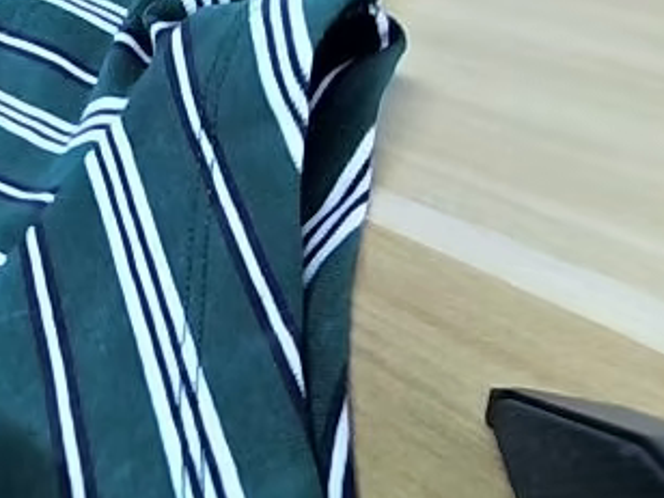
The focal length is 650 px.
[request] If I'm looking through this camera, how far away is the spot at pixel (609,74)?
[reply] 15.5 centimeters
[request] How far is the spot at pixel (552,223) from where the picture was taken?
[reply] 13.3 centimeters
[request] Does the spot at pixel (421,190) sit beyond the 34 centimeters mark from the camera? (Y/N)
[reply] N
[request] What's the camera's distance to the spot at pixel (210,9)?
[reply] 15.1 centimeters
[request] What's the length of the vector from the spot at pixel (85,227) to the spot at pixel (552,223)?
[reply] 9.2 centimeters
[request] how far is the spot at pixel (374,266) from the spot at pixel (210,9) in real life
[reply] 7.0 centimeters
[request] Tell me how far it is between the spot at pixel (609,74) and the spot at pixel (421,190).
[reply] 4.9 centimeters
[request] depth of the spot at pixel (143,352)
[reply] 11.8 centimeters
